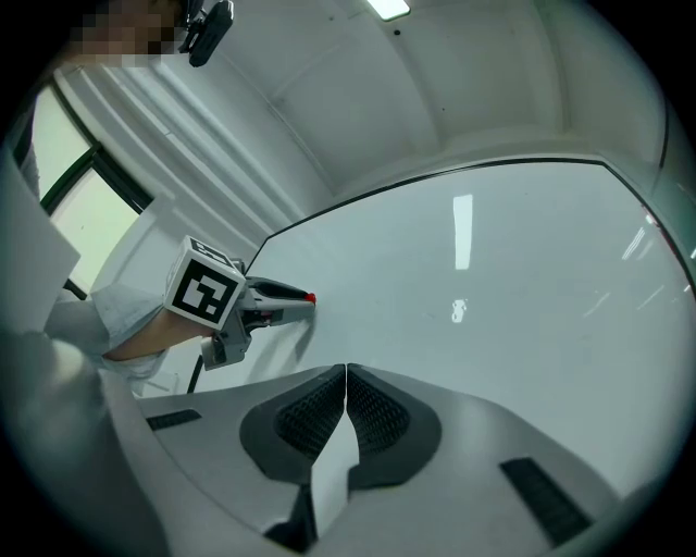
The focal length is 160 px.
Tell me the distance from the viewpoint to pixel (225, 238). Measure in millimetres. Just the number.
1058

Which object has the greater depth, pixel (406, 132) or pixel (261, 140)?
pixel (406, 132)

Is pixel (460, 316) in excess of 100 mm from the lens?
Yep.

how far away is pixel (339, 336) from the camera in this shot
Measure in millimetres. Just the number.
229

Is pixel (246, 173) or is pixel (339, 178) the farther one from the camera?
pixel (339, 178)

